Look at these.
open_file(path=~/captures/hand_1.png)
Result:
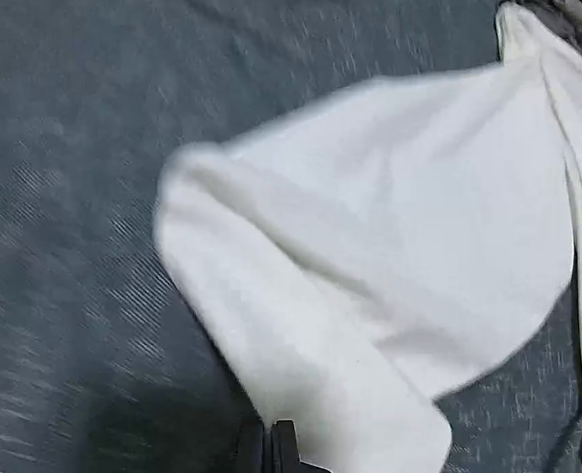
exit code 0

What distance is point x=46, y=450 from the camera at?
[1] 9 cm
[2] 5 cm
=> 1
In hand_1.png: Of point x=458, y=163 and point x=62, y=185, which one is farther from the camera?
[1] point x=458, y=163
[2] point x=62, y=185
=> 1
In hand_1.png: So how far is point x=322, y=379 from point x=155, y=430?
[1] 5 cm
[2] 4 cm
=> 1
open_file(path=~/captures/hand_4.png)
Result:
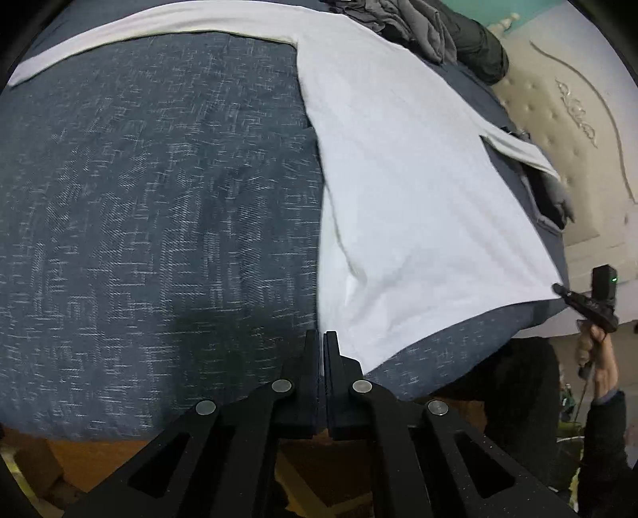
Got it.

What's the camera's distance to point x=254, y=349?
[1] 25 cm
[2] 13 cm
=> 2
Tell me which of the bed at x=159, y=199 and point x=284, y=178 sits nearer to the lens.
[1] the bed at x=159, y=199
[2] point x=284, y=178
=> 1
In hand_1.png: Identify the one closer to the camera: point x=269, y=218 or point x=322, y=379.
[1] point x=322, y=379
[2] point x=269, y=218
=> 1
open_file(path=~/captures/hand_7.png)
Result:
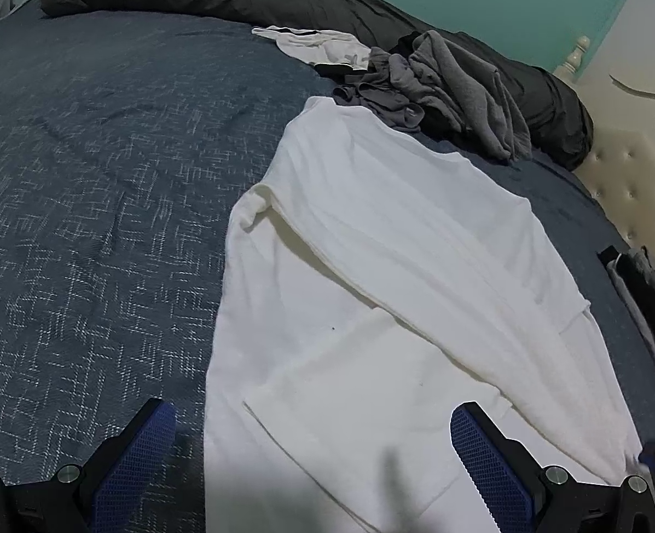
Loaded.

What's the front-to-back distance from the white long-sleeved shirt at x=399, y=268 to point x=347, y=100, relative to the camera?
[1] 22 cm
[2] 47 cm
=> 1
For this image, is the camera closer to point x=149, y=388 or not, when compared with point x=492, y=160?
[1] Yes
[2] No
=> 1
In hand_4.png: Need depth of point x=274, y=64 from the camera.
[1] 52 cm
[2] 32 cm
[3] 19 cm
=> 3
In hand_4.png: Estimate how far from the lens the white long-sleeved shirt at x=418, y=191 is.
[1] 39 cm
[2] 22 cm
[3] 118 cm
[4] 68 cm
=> 2
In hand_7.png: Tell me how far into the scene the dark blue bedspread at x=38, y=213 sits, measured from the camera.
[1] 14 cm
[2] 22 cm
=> 1
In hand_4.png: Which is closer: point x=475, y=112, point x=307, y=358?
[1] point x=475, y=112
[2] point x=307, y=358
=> 2
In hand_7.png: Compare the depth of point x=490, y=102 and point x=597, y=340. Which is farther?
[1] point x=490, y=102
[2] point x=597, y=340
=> 1
